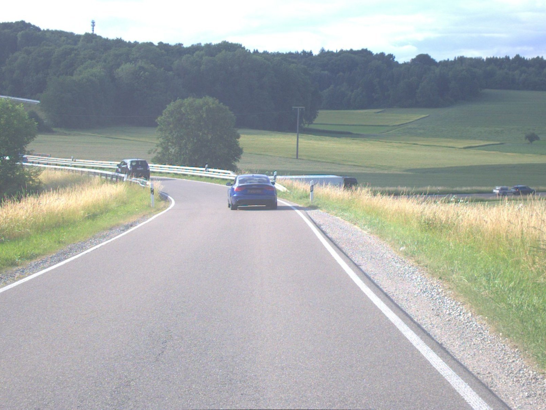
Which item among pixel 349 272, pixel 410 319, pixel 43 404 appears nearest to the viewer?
pixel 43 404

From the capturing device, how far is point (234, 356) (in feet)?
33.5

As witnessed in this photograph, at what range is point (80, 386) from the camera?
8.65 m

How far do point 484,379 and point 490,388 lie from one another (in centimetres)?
54

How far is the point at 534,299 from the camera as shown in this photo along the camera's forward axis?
13603mm

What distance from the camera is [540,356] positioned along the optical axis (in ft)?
34.6

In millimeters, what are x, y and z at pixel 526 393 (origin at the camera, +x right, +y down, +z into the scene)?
(1900, 1403, 8783)

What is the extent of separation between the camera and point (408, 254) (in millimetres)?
23770

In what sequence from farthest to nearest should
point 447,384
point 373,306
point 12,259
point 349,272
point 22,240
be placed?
point 22,240 → point 12,259 → point 349,272 → point 373,306 → point 447,384

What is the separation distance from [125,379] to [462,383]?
8.46 feet

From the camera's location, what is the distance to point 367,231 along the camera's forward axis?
31960 mm

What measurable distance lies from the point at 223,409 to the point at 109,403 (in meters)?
0.86

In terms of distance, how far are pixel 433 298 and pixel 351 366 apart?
20.5ft

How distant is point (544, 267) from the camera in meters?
18.6

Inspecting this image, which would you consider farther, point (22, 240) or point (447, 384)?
point (22, 240)

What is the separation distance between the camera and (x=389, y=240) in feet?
93.0

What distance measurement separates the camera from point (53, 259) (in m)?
21.6

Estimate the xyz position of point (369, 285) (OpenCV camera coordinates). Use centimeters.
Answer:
(138, 114, 1674)

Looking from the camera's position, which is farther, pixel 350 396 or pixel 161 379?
pixel 161 379

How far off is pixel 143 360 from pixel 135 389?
1.32 metres

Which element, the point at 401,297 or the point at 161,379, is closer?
the point at 161,379

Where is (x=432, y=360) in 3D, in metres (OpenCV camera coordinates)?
(1.37, 1.32, 10.00)

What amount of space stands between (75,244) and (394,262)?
25.6 feet
